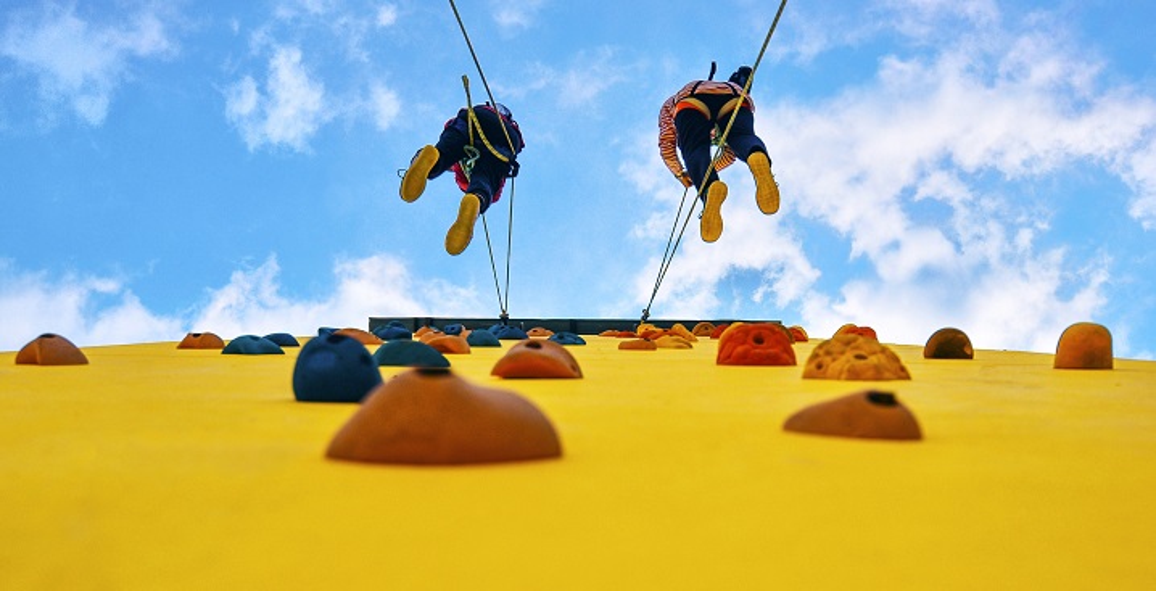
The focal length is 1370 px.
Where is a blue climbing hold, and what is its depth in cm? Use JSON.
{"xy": [334, 371], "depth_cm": 178.3}
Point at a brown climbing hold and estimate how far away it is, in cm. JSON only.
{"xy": [443, 424], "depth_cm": 131.7}
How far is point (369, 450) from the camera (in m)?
1.318
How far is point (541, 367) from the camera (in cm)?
225.0
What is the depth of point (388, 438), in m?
1.314
